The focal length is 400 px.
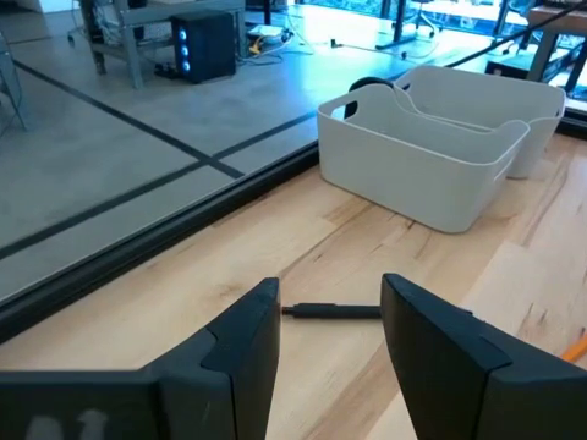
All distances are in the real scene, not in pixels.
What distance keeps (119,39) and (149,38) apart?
0.773ft

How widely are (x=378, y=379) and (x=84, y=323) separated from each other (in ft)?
0.699

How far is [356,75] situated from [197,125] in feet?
5.127

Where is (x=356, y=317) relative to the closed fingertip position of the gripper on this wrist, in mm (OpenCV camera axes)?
(38, 53, 189)

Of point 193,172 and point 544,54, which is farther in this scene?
point 193,172

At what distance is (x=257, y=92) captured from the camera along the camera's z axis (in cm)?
303.3

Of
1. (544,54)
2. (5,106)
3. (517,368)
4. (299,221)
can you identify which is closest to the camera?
(517,368)

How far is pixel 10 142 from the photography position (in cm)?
230.8

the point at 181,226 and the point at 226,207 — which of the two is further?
the point at 226,207

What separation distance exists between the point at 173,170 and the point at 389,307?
2.093 metres

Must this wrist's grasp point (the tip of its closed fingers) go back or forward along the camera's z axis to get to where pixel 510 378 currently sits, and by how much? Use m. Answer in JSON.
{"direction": "back", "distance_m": 0.055}

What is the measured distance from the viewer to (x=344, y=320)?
29.8cm

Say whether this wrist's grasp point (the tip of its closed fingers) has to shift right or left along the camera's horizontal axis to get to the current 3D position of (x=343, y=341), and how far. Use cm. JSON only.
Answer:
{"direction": "right", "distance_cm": 2.5}

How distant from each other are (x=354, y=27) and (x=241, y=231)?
15.437ft

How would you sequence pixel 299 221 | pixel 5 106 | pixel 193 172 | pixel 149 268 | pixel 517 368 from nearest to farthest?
1. pixel 517 368
2. pixel 149 268
3. pixel 299 221
4. pixel 193 172
5. pixel 5 106

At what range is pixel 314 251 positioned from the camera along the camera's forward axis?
36.1 cm

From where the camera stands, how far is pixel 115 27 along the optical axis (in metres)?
3.012

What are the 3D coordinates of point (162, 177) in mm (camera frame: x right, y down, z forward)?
(-667, -214, 2008)

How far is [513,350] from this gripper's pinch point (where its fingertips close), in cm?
5.2

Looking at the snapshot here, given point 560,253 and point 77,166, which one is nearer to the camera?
point 560,253

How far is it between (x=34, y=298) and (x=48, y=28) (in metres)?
5.506

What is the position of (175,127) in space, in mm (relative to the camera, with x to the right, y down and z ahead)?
(-744, -581, 2494)

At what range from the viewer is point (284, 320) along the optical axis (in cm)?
29.6

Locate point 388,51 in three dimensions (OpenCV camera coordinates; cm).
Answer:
(94.6, -168.0, 396.3)

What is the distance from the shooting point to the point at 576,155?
1.752ft

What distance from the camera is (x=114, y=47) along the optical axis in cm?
307.5

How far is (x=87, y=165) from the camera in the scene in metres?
2.106
